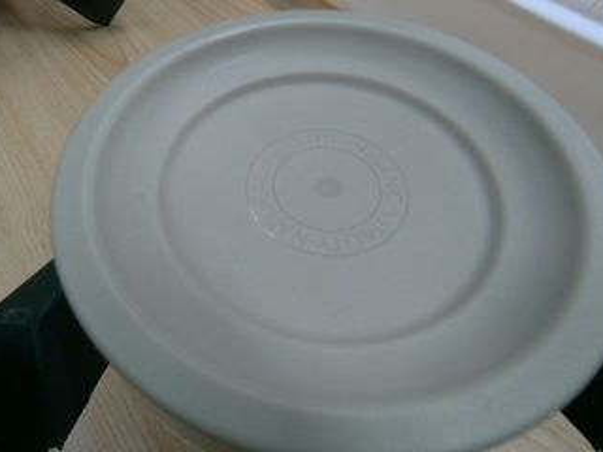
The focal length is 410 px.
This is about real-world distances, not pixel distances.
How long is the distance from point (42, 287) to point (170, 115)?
1.63 inches

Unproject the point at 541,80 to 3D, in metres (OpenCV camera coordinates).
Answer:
(0.092, -0.056, 0.165)

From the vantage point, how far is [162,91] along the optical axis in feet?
0.28

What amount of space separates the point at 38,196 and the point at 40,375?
4.77 inches

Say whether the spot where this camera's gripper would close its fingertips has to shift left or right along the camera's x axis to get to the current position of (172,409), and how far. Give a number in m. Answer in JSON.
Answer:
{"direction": "left", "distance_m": 0.016}

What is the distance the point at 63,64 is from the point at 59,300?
189mm

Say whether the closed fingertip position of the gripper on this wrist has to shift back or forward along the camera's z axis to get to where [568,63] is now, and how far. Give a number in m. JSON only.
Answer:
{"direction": "forward", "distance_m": 0.040}

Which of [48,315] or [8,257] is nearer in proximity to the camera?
[48,315]

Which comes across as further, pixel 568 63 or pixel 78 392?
pixel 568 63

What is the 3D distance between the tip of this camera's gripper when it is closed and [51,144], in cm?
13.3

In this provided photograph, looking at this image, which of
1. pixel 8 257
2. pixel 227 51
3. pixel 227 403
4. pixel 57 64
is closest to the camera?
pixel 227 403

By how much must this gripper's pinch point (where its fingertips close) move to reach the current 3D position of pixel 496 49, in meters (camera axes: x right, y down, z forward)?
(0.079, -0.078, 0.059)

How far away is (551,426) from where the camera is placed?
0.12m

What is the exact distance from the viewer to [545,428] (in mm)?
118

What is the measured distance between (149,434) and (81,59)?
7.49 inches

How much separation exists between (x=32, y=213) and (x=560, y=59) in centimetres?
20.5

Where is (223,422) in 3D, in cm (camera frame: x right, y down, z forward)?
(-1.0, 2.5, 5.1)

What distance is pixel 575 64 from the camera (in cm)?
15.1

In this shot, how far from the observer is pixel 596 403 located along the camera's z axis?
0.241 ft

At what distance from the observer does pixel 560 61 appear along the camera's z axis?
0.15 meters

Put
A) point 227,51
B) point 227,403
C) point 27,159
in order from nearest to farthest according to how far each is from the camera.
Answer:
point 227,403, point 227,51, point 27,159

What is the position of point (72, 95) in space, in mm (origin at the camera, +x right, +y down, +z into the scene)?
(-112, -64, 191)

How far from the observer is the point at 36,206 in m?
0.15

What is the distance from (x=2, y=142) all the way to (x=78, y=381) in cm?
15.1

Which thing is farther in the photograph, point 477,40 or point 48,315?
point 477,40

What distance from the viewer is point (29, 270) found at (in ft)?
0.46

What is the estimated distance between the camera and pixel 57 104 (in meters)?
0.19
